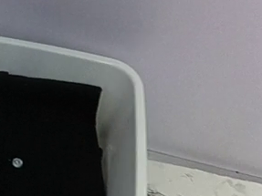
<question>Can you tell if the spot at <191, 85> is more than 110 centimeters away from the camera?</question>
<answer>no</answer>
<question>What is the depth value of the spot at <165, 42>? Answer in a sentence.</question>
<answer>The estimated depth of the spot at <165, 42> from the camera is 38.4 centimeters.</answer>
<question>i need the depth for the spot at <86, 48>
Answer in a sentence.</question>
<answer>The camera sees the spot at <86, 48> at a depth of 39.6 centimeters.</answer>
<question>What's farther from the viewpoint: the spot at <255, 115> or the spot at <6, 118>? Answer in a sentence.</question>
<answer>Between the spot at <255, 115> and the spot at <6, 118>, the more distant from the lens is the spot at <255, 115>.</answer>
